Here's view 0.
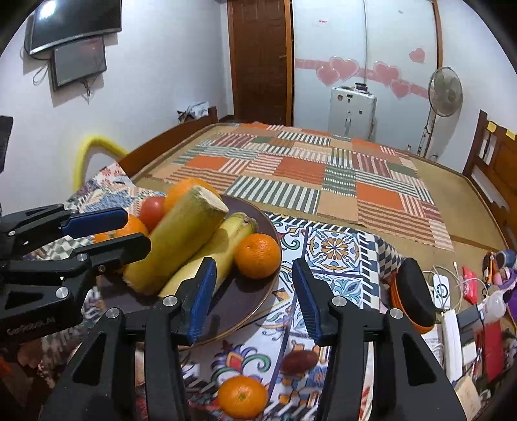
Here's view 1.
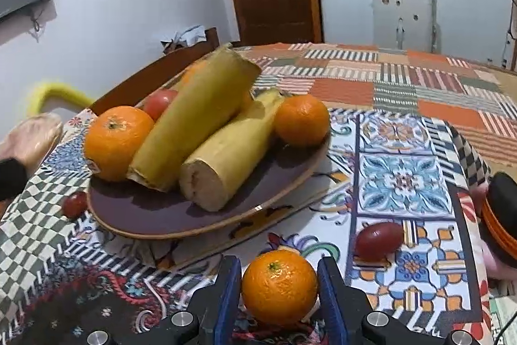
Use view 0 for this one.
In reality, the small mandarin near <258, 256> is 1.5 inches wide.
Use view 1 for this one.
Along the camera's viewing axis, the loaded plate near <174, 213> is 6.8 inches out.
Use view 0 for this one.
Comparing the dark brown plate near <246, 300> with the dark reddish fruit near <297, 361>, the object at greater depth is the dark brown plate.
